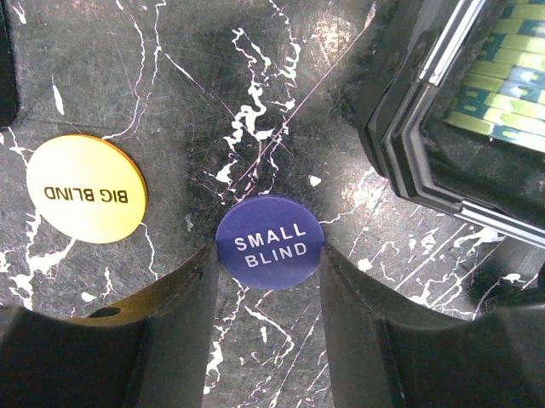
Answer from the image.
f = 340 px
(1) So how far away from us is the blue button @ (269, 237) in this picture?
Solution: Close to 0.144 m.
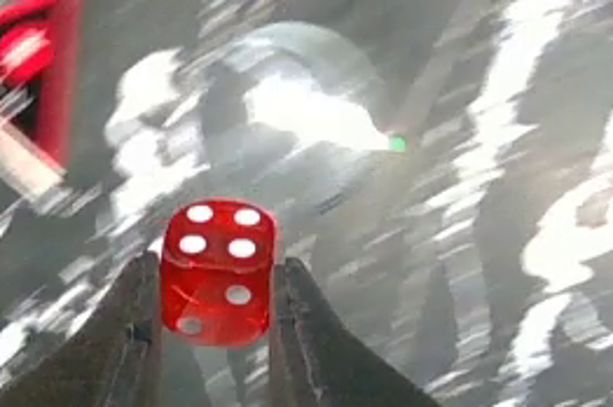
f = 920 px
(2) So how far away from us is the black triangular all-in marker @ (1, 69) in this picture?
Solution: Close to 0.275 m.
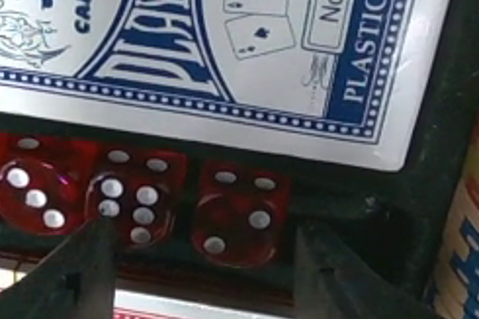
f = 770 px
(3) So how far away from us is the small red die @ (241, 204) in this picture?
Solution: Close to 0.142 m.
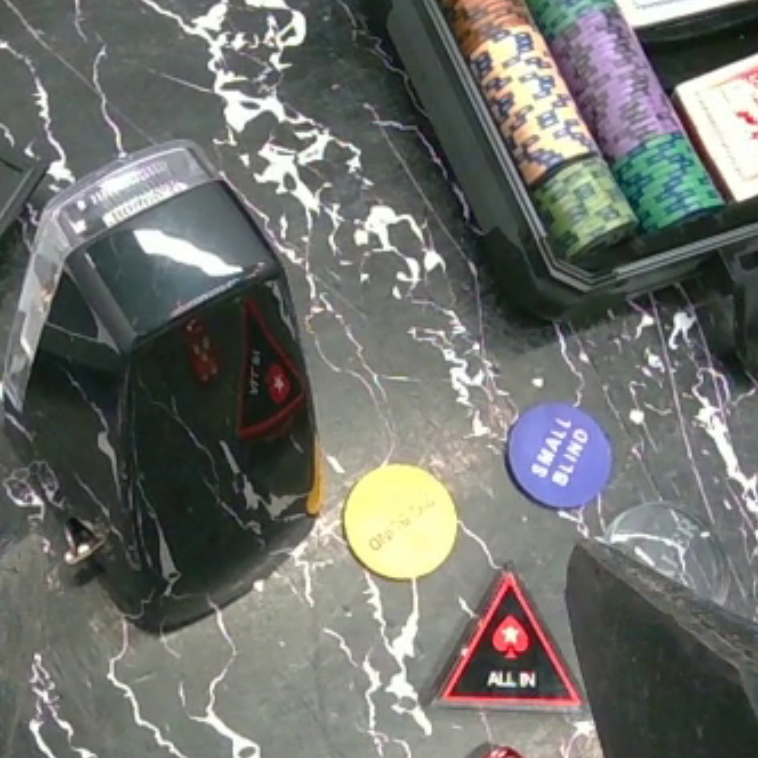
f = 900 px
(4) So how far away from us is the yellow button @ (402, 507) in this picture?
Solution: Close to 0.376 m.
